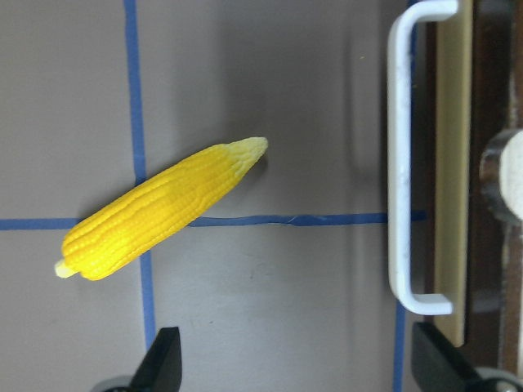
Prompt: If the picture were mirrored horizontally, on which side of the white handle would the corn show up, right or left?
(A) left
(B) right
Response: (B) right

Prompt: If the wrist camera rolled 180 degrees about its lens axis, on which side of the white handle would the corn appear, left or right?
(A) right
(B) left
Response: (A) right

